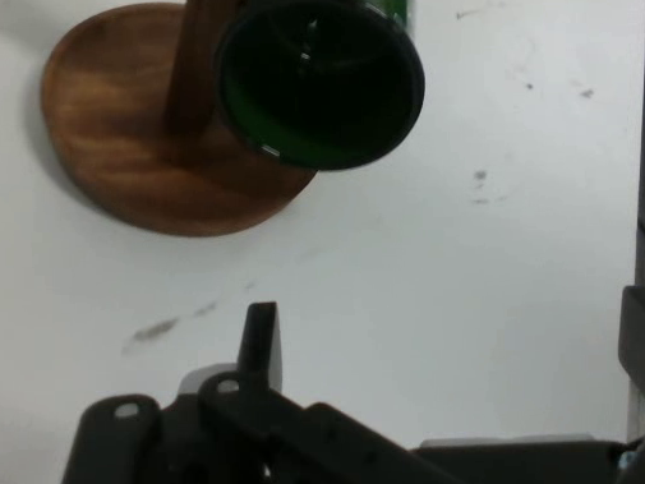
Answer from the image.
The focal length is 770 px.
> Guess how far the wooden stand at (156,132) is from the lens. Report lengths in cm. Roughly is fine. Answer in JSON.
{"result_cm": 39}
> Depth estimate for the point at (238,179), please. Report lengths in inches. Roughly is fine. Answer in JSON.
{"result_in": 15}
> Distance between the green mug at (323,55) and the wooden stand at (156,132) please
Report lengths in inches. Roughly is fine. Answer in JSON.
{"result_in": 4}
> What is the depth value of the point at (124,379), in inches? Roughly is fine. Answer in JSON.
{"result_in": 13}
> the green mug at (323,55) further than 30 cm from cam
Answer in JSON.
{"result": true}
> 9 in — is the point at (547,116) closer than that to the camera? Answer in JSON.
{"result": false}
